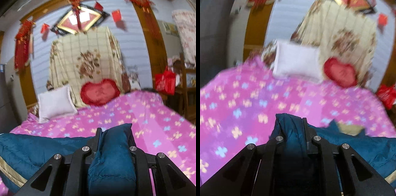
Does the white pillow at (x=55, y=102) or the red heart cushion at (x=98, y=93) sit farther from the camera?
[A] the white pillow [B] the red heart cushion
B

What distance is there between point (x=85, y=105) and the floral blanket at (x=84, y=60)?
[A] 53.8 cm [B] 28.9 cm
A

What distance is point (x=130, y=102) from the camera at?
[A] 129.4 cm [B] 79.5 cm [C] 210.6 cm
B

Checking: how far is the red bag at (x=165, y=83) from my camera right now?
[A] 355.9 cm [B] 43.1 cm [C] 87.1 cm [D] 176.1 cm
C

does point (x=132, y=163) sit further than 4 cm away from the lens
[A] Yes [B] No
A

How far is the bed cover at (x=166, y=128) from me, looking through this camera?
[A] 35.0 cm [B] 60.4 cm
A

